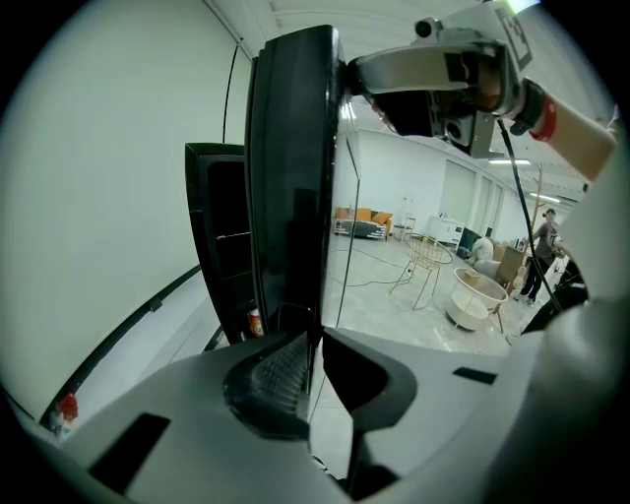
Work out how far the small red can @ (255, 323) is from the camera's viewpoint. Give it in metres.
0.40 m

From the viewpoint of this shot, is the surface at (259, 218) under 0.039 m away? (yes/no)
No

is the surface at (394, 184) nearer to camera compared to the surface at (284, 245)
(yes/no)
No

